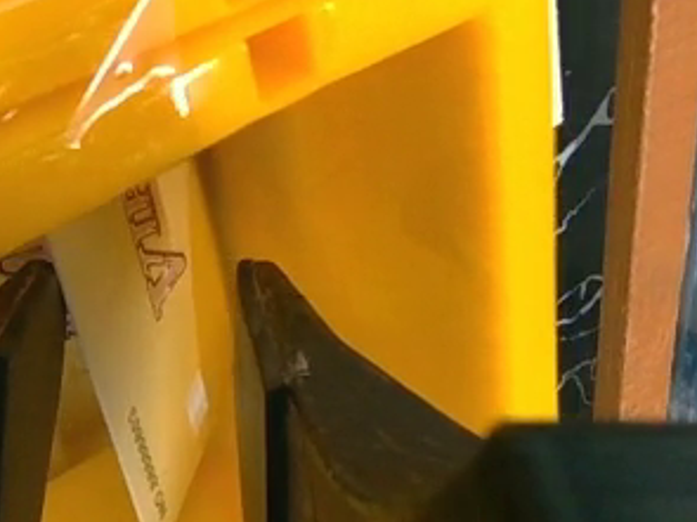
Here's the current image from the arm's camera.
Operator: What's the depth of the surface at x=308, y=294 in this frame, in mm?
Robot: 163
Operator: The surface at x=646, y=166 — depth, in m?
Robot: 0.241
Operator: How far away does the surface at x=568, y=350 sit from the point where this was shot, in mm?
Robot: 281
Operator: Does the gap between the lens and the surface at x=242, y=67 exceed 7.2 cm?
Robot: Yes
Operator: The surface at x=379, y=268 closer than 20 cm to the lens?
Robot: Yes
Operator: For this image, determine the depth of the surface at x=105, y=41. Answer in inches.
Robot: 3.3
